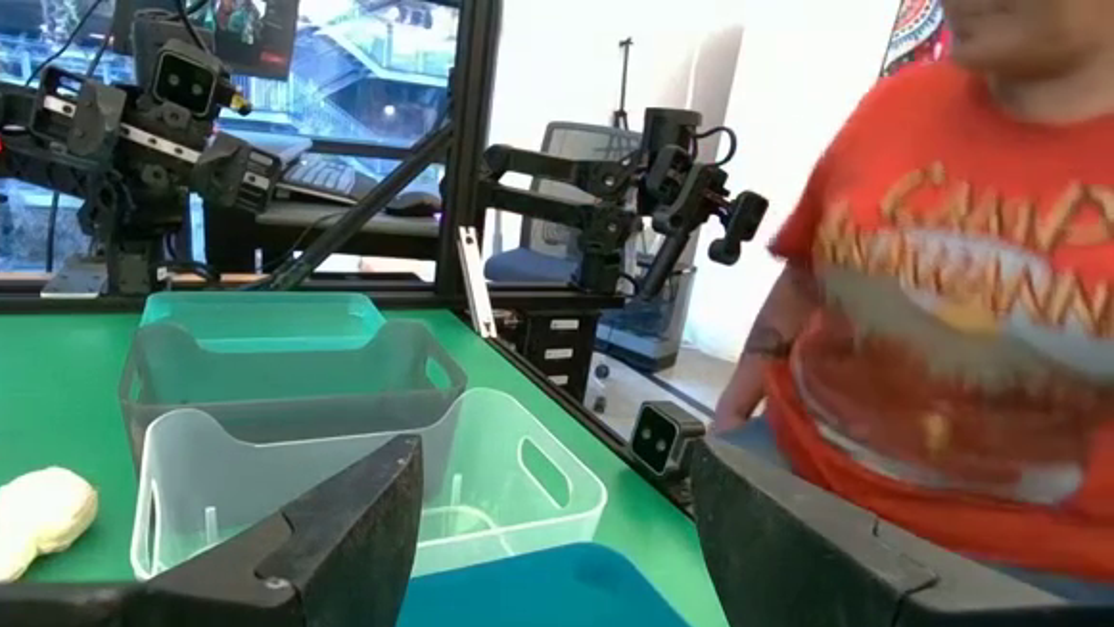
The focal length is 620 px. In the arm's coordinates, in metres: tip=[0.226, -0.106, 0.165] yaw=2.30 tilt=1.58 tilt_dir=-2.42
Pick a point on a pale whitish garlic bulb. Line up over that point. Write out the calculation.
Pale whitish garlic bulb: pixel (46, 505)
Where the gripper would land: below the image
Offset right in the image ≈ -0.217 m
Offset up in the image ≈ 0.161 m
Image right, in the arm's axes = (cos(yaw), sin(yaw)) = (cos(2.30), sin(2.30)) = (-0.666, 0.746)
Image up, in the arm's axes = (-sin(yaw), cos(yaw)) = (-0.746, -0.666)
Move = offset right · image right + offset up · image up = -0.217 · (-0.666, 0.746) + 0.161 · (-0.746, -0.666) = (0.024, -0.269) m
Goal = tip + move = (0.226, -0.106) + (0.024, -0.269) = (0.250, -0.375) m
Distance to move = √(0.024² + (-0.269)²) = 0.270 m
Lined up to begin with (within 0.02 m)? 0.270 ≥ 0.02, so no
